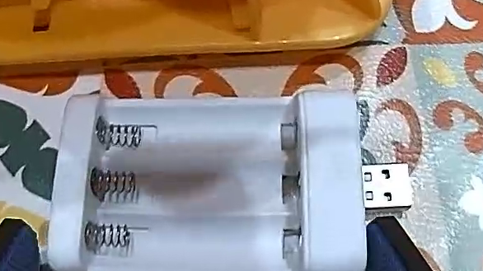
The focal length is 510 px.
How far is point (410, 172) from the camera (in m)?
0.127
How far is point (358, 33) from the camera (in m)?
0.130
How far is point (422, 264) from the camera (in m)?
0.092
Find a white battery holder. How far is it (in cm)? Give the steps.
Location: (165, 189)
Endpoints: (53, 193), (362, 184)
Span in the image = sqrt((362 - 53)^2 + (193 - 184)^2) = 309 px
Actual span ≈ 7.3 cm
Depth = focal length * actual span / span in the image = 510 * 7.3 / 309 = 12.0 cm
